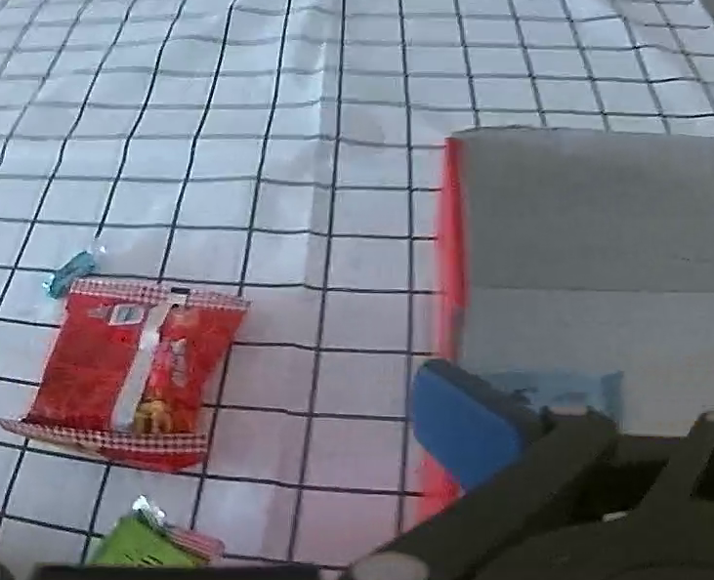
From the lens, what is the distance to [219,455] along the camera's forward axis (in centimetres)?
34.2

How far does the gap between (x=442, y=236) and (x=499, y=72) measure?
24.2 cm

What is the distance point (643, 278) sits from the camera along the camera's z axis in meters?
0.386

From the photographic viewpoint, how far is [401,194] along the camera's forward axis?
443mm

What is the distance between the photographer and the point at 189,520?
32.2 centimetres

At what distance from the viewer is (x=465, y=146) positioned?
321mm

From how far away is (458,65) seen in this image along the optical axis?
0.518 m

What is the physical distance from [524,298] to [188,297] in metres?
0.182

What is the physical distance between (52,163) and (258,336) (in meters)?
0.205

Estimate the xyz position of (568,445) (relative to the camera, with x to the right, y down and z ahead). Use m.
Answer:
(0.027, 0.020, 0.088)

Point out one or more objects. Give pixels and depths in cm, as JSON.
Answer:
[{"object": "red snack packet", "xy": [139, 373], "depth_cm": 33.1}, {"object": "green packet", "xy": [151, 542], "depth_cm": 28.5}, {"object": "pale blue packet", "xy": [567, 391], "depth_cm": 33.6}, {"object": "red-and-white box", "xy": [674, 215], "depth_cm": 34.7}, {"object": "small blue wrapped candy", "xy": [70, 270], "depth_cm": 39.5}]

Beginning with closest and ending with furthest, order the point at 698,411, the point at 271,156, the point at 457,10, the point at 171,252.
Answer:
the point at 698,411 → the point at 171,252 → the point at 271,156 → the point at 457,10

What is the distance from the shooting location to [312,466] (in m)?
0.340

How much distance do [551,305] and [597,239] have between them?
0.047m

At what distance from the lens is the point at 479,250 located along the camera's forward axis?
1.232 ft

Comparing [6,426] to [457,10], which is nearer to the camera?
[6,426]

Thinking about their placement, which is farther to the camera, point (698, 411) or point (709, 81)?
point (709, 81)

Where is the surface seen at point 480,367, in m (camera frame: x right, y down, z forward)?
(0.064, 0.040, 0.371)
